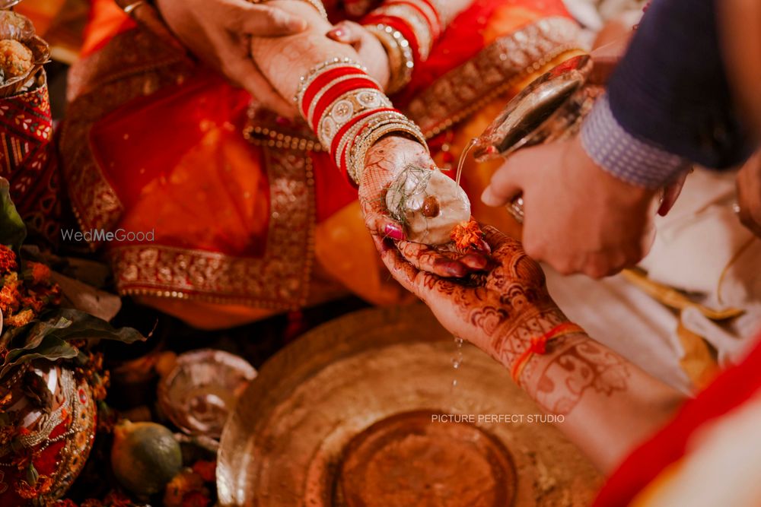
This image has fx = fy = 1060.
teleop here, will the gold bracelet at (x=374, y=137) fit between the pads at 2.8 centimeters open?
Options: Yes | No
No
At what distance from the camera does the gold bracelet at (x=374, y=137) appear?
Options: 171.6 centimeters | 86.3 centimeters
86.3 centimeters
